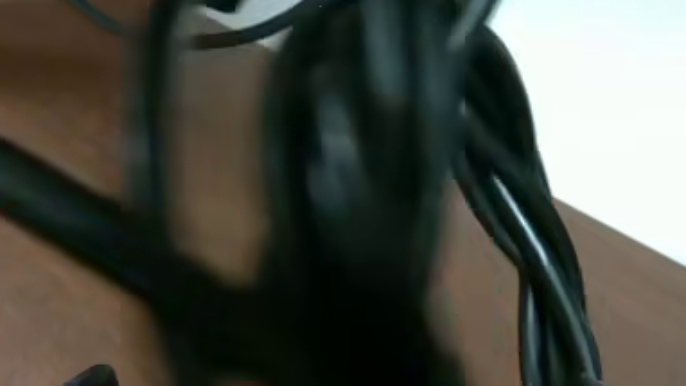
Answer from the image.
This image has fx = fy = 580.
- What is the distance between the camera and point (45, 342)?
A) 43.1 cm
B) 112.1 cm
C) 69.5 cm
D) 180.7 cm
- A)
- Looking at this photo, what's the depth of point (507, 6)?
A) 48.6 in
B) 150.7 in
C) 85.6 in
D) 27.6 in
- D)
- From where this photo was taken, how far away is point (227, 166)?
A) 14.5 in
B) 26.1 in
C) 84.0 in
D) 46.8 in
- B)
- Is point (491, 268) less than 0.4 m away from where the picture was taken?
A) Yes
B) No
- B)
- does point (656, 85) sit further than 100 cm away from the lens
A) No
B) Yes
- A)
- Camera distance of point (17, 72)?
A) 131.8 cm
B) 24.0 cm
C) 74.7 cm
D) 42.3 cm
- C)
